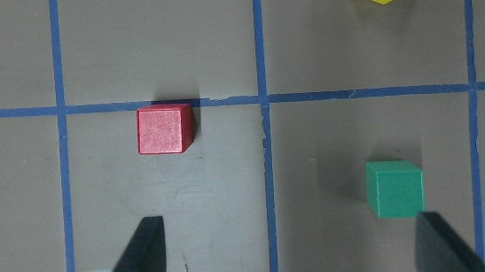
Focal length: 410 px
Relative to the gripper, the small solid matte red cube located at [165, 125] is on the left.
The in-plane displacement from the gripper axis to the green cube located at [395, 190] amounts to 13.2 centimeters to the right and 9.1 centimeters down.
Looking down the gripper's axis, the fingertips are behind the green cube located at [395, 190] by 26.1 centimeters.
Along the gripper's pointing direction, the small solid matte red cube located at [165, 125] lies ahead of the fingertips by 26.8 centimeters.
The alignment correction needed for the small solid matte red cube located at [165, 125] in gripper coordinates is 10.8 centimeters to the left and 2.5 centimeters down.
